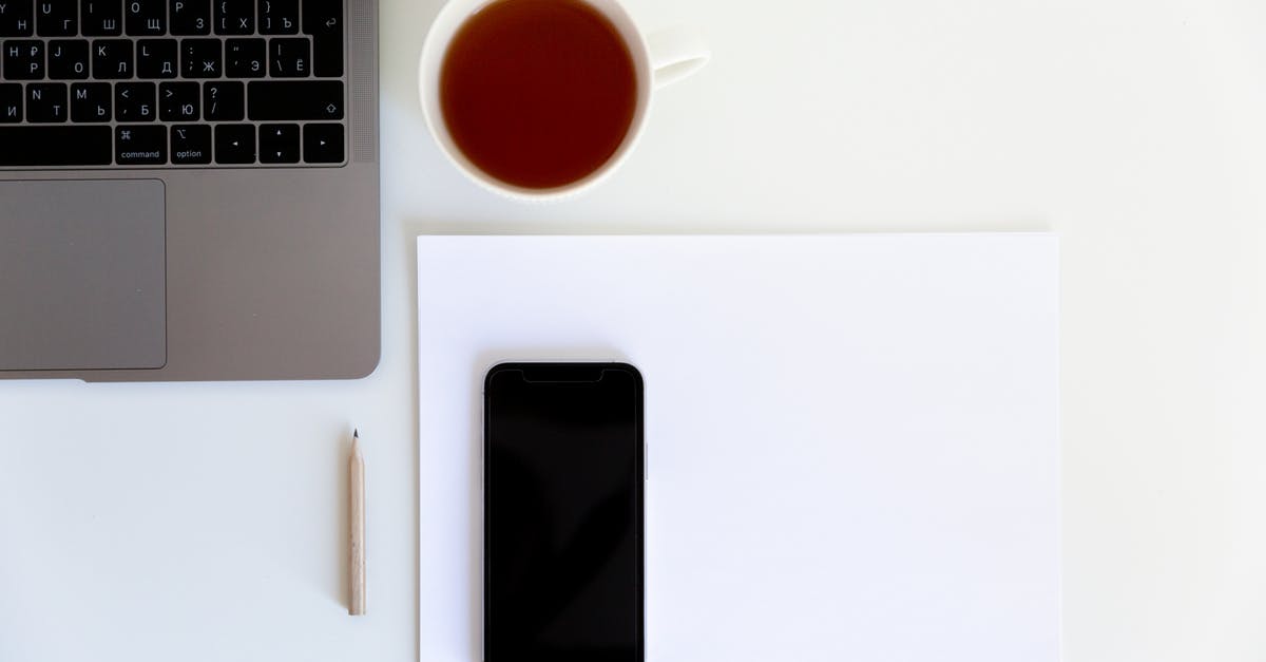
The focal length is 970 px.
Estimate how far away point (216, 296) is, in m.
0.43
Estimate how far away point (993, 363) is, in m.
0.46
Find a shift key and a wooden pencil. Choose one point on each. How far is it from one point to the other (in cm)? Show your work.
Shift key: pixel (293, 100), depth ≈ 42.3 cm
Wooden pencil: pixel (357, 527), depth ≈ 44.7 cm
Offset across the image ≈ 19.2 cm
Depth offset = 44.7 - 42.3 = 2.4 cm
Straight-line distance = √(offset across the image² + depth offset²) = √(19.2² + 2.4²) = 19.3 cm
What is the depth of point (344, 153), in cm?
42.7
